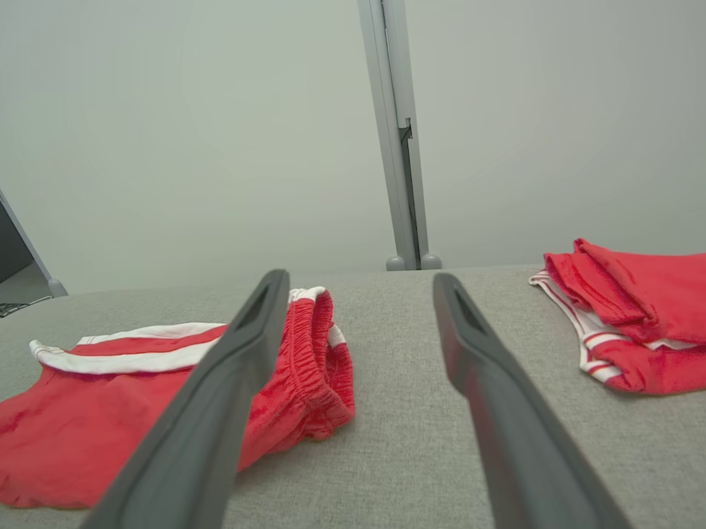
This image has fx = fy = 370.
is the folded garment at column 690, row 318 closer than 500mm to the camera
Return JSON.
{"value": true}
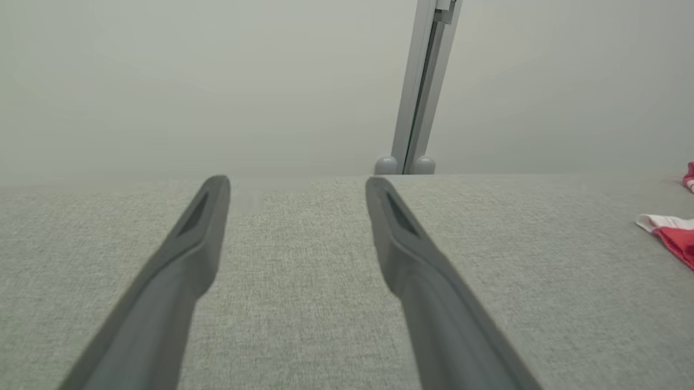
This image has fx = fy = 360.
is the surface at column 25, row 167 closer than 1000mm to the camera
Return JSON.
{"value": true}
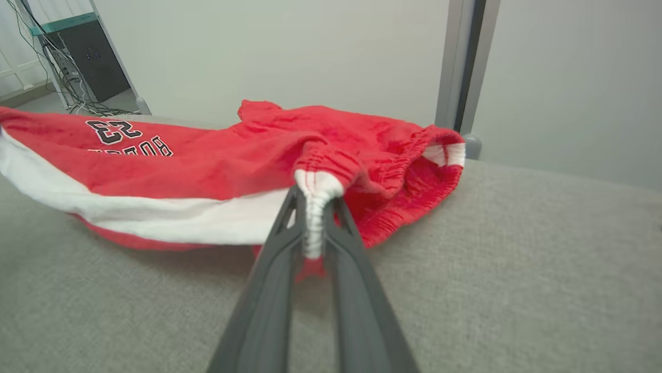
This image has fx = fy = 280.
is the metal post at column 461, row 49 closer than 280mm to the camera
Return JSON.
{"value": false}
